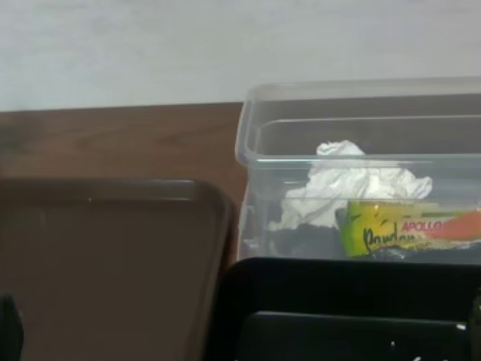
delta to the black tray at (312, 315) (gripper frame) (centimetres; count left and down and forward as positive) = (-5.1, 14.5, 16.2)
